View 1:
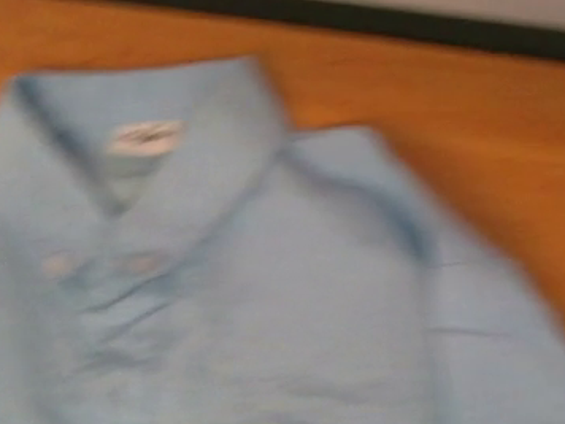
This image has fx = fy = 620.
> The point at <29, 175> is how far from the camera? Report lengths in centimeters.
33.0cm
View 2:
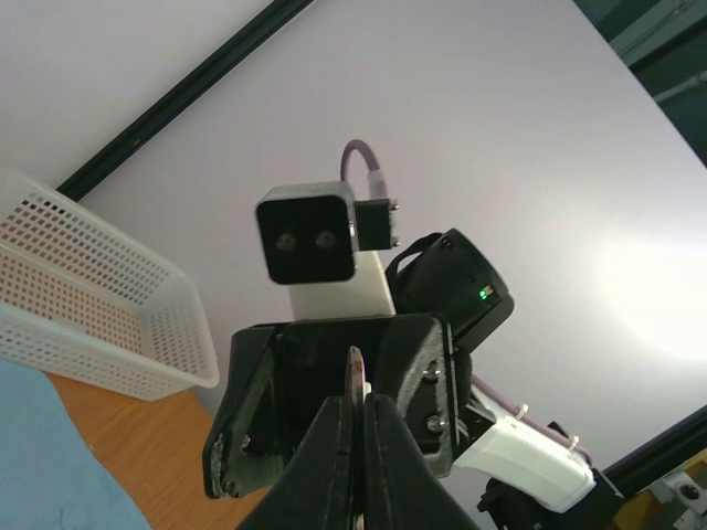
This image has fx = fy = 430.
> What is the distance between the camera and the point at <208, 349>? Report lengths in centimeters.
69.3cm
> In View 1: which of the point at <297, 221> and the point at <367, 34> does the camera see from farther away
The point at <367, 34>
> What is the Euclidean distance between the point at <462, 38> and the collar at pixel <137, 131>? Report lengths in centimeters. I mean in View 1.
18.4cm
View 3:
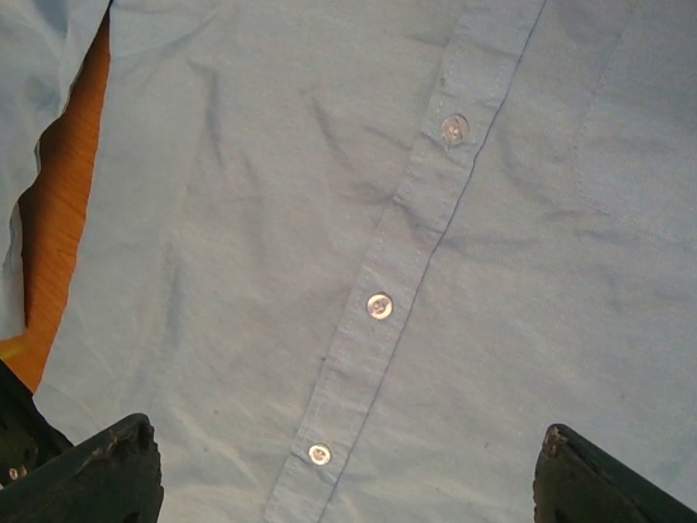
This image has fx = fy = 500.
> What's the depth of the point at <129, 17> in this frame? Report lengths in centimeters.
28.1cm
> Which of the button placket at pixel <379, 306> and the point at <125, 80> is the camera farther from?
The point at <125, 80>
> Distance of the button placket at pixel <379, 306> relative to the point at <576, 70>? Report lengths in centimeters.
12.5cm
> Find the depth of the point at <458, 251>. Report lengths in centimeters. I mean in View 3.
21.4cm
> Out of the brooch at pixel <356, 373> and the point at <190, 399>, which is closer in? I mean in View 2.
The brooch at pixel <356, 373>
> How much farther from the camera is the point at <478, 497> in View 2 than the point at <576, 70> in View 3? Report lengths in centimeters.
56.0cm
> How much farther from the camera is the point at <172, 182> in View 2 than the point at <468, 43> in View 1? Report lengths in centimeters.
45.3cm
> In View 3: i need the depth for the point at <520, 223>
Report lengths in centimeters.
20.2cm
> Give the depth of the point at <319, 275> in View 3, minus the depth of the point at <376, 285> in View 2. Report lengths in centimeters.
4.5cm
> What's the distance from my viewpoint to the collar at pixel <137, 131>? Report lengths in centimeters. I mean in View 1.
33.7cm
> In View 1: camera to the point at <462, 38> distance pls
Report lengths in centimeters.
34.7cm
